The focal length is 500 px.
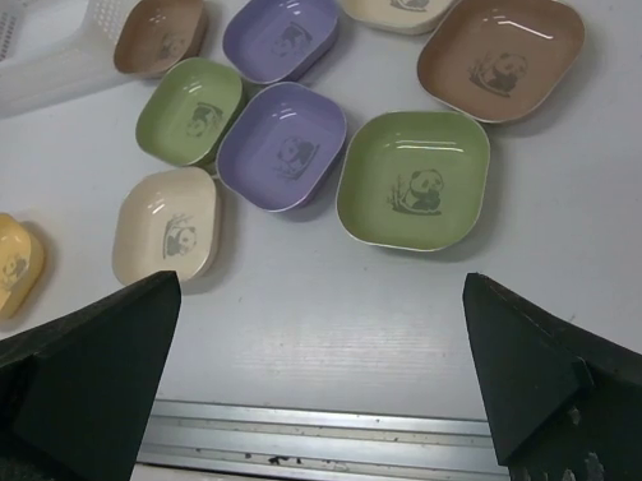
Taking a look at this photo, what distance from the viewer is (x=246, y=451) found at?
505mm

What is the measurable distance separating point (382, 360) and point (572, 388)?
0.401 metres

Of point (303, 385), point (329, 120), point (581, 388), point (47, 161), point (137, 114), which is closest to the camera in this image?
point (581, 388)

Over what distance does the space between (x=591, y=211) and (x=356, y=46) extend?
32.6 cm

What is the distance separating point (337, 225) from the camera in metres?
0.530

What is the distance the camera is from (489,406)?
0.409 feet

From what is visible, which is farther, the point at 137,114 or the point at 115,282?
the point at 137,114

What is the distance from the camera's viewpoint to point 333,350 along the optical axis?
493 millimetres

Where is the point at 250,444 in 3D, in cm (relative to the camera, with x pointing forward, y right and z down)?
(50.5, -6.9, 20.2)

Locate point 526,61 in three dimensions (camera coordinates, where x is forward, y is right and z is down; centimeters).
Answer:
(49.7, 21.1, -18.3)

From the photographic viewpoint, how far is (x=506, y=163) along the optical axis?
1.557 ft

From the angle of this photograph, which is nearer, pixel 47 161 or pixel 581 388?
pixel 581 388

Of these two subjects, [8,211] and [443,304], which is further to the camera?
[8,211]

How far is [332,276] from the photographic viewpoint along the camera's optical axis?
0.516 m

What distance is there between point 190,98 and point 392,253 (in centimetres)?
36.6

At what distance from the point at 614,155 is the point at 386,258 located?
0.229 meters

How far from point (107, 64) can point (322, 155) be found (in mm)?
385

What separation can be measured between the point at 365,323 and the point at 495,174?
0.191 m

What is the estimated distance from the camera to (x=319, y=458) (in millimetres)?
473

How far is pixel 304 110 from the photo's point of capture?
23.08 inches

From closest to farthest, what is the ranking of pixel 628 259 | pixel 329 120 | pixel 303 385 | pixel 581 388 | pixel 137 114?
pixel 581 388
pixel 628 259
pixel 303 385
pixel 329 120
pixel 137 114

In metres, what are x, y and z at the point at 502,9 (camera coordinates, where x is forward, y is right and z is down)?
(0.517, 0.194, -0.247)

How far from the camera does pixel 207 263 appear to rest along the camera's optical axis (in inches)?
22.54
